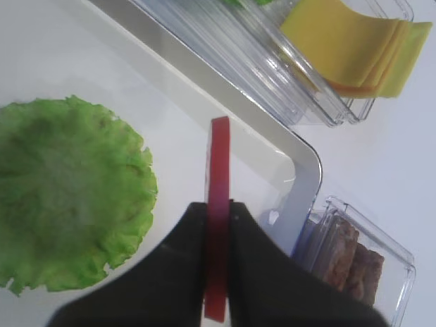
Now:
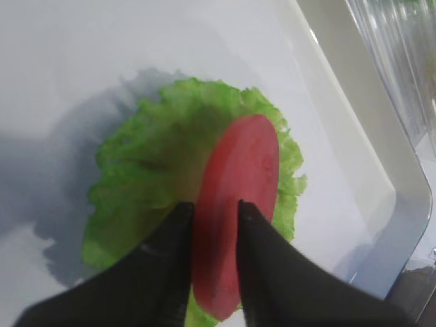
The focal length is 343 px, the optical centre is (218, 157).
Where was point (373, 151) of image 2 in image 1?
[250, 128]
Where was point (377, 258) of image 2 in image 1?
[286, 219]
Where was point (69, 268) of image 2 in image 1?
out of view
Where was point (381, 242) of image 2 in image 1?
[289, 204]
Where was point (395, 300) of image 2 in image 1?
[300, 249]
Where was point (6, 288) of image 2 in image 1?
out of view
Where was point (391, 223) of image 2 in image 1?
[295, 186]
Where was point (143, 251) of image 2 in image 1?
on the gripper
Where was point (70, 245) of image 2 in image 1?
out of view
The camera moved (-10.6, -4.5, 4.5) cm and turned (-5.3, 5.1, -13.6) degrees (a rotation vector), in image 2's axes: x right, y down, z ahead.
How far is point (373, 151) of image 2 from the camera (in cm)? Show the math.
Same point in image 1: (250, 128)
Lens distortion: small
With the camera's turn undone = (250, 128) rotated by (5.3, -5.1, 13.6) degrees = (230, 101)
Shift in x = 230 - 373 = -143 px
Pixels from centre = 230 - 218 = 12 px
Depth = (focal length × move right - pixels from centre × move ahead) / shift = (343 × (-10.6) - 12 × 4.5) / (-143) = (-3635.8 - 54) / (-143) = -3689.8 / (-143) = 25.8 cm
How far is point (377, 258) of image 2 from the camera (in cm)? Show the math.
Same point in image 1: (286, 219)
Lens distortion: small
With the camera's turn undone = (286, 219) rotated by (5.3, -5.1, 13.6) degrees = (242, 197)
Shift in x = 242 - 377 = -135 px
Pixels from centre = 242 - 218 = 24 px
Depth = (focal length × move right - pixels from centre × move ahead) / shift = (343 × (-10.6) - 24 × 4.5) / (-135) = (-3635.8 - 108) / (-135) = -3743.8 / (-135) = 27.7 cm
